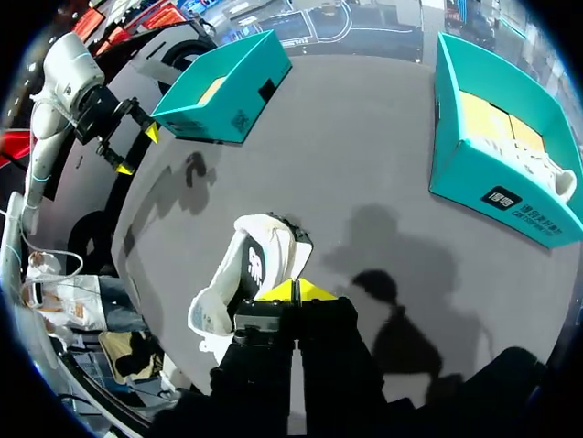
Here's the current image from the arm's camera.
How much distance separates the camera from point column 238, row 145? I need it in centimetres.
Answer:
42.6 centimetres
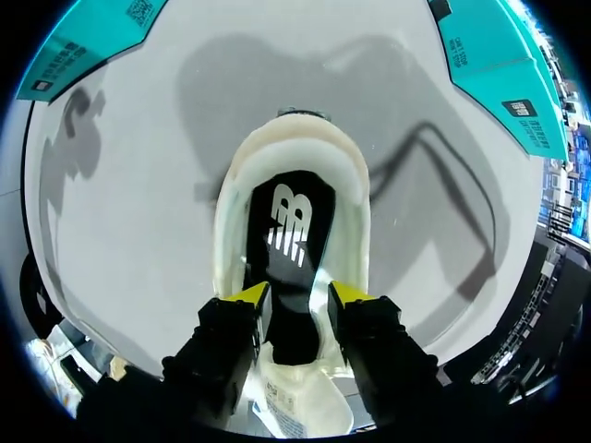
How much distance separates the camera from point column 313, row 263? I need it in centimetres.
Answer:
13.3 centimetres
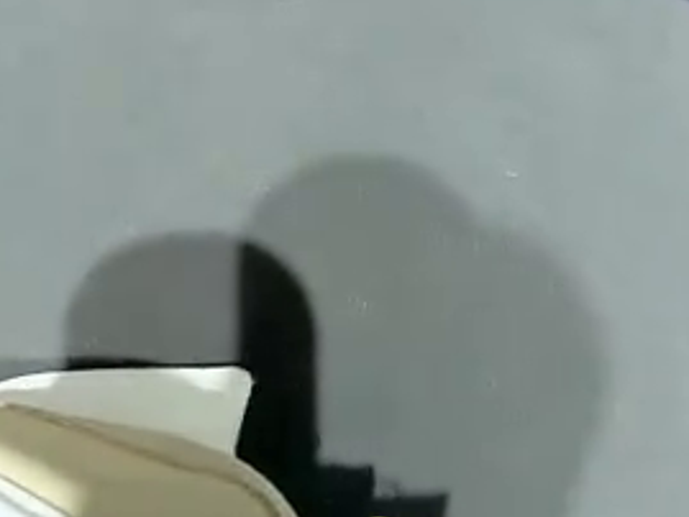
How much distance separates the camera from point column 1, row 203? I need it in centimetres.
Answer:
14.1 centimetres
